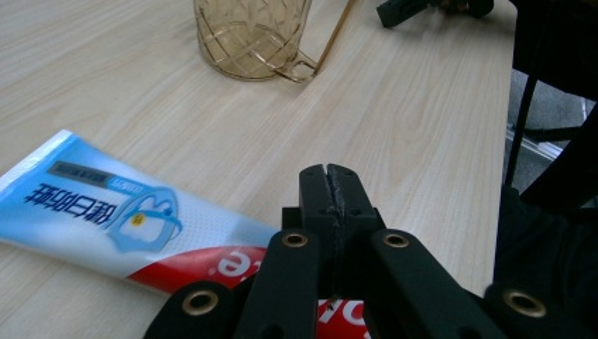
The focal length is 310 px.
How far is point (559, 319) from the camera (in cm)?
5.1
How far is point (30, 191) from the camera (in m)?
0.131
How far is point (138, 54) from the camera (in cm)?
20.5
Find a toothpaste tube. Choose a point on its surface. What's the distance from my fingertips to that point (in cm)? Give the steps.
Where the fingertips would meet: at (326, 187), depth ≈ 11.2 cm
Toothpaste tube: at (119, 212), depth ≈ 12.5 cm
Forward = object depth − fingertip depth = 12.5 − 11.2 = 1.3 cm
Right of the fingertips ≈ -8.4 cm
Down from the fingertips ≈ 1.1 cm
Straight-line distance = √(forward² + right² + down²) = √(1.3² + (-8.4)² + 1.1²) = 8.6 cm
